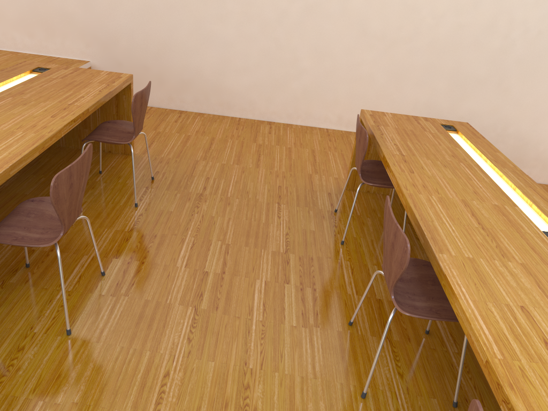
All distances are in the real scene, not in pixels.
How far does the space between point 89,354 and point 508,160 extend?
236 cm

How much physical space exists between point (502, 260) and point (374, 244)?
121 centimetres

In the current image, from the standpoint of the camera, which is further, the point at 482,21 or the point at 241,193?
the point at 482,21

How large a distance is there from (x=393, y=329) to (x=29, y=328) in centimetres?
157

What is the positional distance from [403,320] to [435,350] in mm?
209

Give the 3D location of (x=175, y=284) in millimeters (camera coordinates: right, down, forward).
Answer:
(-477, 383, 2303)

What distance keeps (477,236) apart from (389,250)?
0.38 m

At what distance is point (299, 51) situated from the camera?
4.49 meters

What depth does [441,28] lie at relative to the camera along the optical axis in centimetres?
437

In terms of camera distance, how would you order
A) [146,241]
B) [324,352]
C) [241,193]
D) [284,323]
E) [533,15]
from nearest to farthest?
1. [324,352]
2. [284,323]
3. [146,241]
4. [241,193]
5. [533,15]

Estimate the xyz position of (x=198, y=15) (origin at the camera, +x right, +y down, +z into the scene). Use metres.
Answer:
(-0.70, -1.75, 4.36)

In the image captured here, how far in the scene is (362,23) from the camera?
4362 millimetres

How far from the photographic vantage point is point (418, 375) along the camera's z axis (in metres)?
1.96

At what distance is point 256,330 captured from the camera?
2.08 m

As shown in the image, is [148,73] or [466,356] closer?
[466,356]

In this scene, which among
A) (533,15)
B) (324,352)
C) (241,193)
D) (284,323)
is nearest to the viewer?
(324,352)

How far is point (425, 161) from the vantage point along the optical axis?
2506mm

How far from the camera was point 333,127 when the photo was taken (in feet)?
15.8

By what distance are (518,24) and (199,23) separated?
2.92 meters

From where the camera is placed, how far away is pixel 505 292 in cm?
150

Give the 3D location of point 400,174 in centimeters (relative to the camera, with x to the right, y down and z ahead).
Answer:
(61, -15, 230)

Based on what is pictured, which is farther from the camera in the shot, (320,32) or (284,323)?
(320,32)

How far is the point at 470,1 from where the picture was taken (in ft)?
14.0
